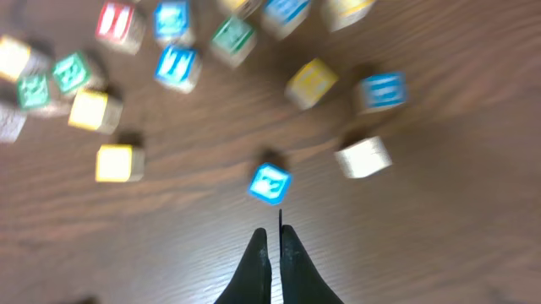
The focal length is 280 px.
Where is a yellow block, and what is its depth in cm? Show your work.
Pixel: (89, 106)
Edge pixels: (72, 106), (104, 113)
Span in pixels = √((104 − 72)² + (113 − 106)²) = 33 px
True span ≈ 3.0 cm
Depth = focal length × true span / span in pixels = 280 × 3.0 / 33 = 25.5 cm
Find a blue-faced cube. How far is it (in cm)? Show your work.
Pixel: (179, 64)
Edge pixels: (159, 61), (199, 74)
Span in pixels = √((199 − 159)² + (74 − 61)²) = 42 px
True span ≈ 4.0 cm
Depth = focal length × true span / span in pixels = 280 × 4.0 / 42 = 26.7 cm
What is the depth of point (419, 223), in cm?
28.5
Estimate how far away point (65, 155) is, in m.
0.28
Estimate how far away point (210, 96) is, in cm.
29.0
